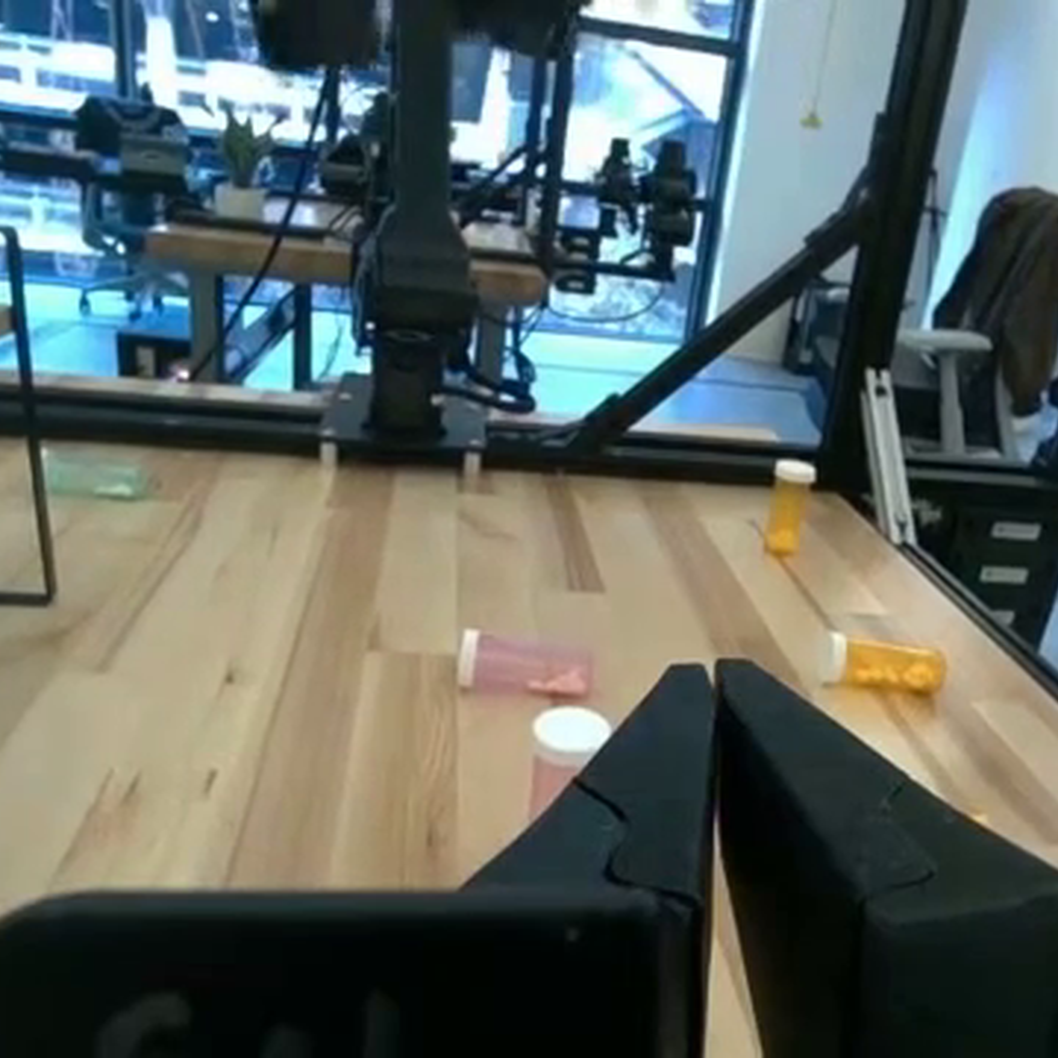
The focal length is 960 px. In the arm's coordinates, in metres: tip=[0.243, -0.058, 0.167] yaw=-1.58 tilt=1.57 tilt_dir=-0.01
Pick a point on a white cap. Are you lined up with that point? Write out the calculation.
White cap: at (568, 730)
Spot straight below the gripper: below the picture
Error right in the picture: about -0.012 m
Error up in the picture: about 0.184 m
Picture right, in the arm's axes = (cos(yaw), sin(yaw)) = (cos(-1.58), sin(-1.58)) = (-0.009, -1.000)
Picture up, in the arm's axes = (-sin(yaw), cos(yaw)) = (1.000, -0.009)
Move = error right * picture right + error up * picture up = -0.012 * (-0.009, -1.000) + 0.184 * (1.000, -0.009) = (0.184, 0.010) m
New position = tip + move = (0.243, -0.058) + (0.184, 0.010) = (0.427, -0.048) m
Distance to move = sqrt(0.184^2 + 0.010^2) = 0.184 m
Lined up (within 0.02 m)? 0.184 >= 0.02, so no
